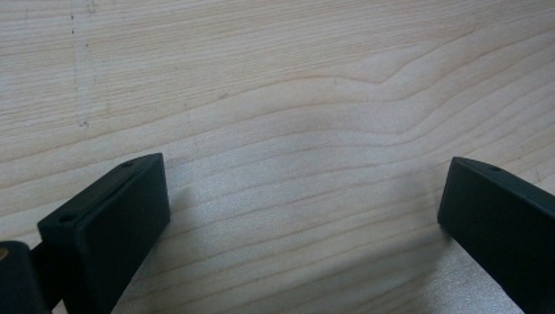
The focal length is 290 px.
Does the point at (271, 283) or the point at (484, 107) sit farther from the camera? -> the point at (484, 107)
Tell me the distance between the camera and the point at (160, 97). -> 120mm
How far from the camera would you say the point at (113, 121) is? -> 115mm
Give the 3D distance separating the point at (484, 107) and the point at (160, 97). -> 136mm
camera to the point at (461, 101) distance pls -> 119mm
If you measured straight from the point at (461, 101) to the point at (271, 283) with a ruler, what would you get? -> 106mm
